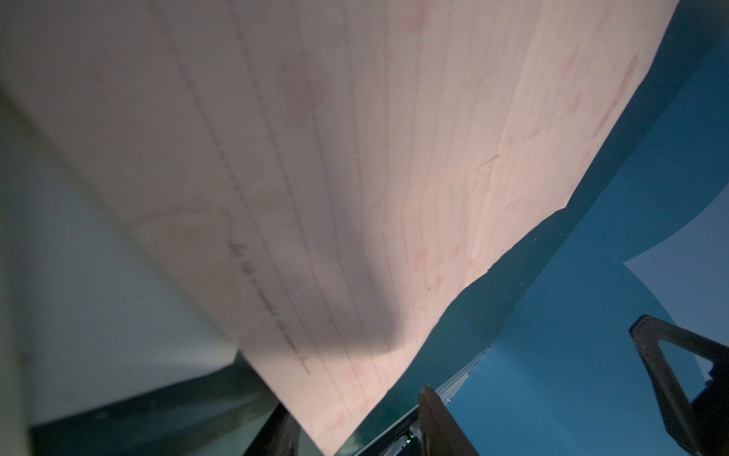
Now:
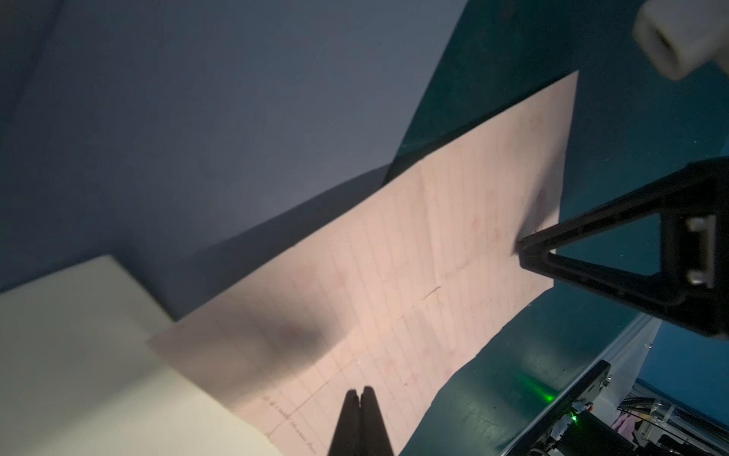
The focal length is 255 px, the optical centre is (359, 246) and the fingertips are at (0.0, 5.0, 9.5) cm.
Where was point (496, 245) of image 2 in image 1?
[569, 120]
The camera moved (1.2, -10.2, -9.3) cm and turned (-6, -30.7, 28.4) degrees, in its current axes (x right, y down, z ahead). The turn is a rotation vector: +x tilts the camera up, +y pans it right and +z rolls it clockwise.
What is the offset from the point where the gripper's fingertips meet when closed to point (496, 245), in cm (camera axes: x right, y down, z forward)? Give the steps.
Same point in image 1: (569, 120)
Lens distortion: small
With the camera's turn undone = (569, 120) rotated by (6, 30.7, -28.4) degrees = (835, -324)
Disparity in y = -324 - 245 = -569 px
Pixels from centre = -324 - 246 = -570 px
Depth = (focal length * move down - pixels from centre * move ahead) / disparity = (255 * (-10.2) - (-570) * (-9.3)) / (-569) = (-2601 - 5301) / (-569) = -7902 / (-569) = 13.9 cm
Right of the camera = (x - centre x) * depth / focal length = (496 - 359) * 13.9 / 255 = 7.5 cm
Down from the camera = (y - centre y) * depth / focal length = (245 - 246) * 13.9 / 255 = -0.1 cm
From the fingertips = (right, down, depth) - fingertips = (7.5, -0.1, 13.9) - (0.0, 5.0, 9.5) = (7.5, -5.1, 4.4) cm
Between the fingers? no
